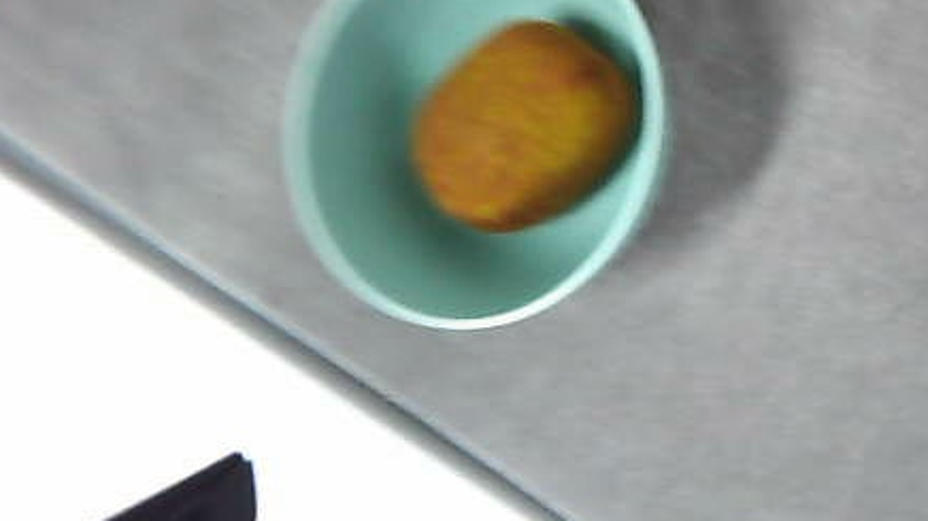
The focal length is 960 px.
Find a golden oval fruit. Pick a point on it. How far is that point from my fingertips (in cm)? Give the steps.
Where the fingertips would meet: pixel (616, 480), depth: about 12.3 cm
Golden oval fruit: pixel (524, 124), depth: about 28.1 cm
Forward = object depth - fingertip depth = 28.1 - 12.3 = 15.8 cm
Right of the fingertips: about -2.6 cm
Down from the fingertips: about -6.7 cm
Straight-line distance = sqrt(forward^2 + right^2 + down^2) = sqrt(15.8^2 + (-2.6)^2 + (-6.7)^2) = 17.4 cm
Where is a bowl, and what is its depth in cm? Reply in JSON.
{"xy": [348, 198], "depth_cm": 30.4}
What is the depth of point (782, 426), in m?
0.296
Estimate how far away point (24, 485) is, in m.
0.407
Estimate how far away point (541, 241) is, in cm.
31.7
